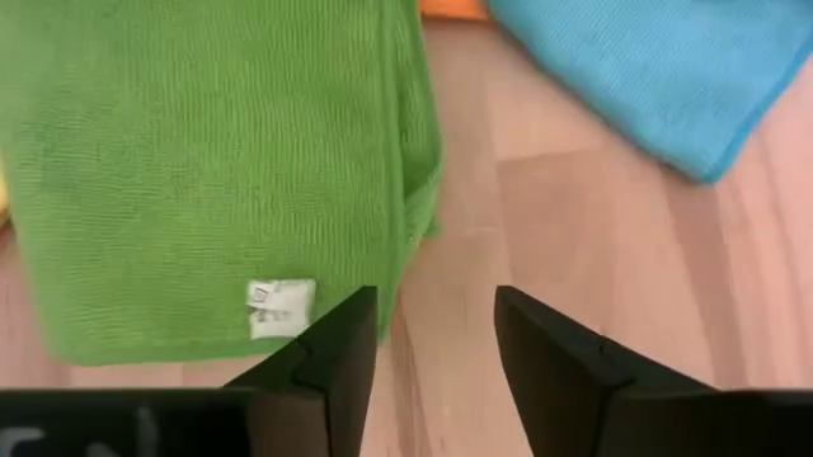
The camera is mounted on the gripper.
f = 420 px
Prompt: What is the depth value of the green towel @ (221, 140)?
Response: About 14.9 cm.

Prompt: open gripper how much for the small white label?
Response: About 2.1 cm.

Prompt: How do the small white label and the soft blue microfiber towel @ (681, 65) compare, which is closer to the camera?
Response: The small white label.

